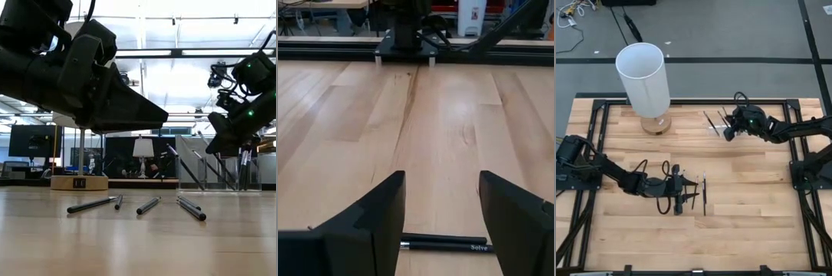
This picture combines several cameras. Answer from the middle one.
Q1. How far away is the dark pencil-like stick @ 447,244 from the hand's fingertips? Roughly is fine.
A1. 10 cm

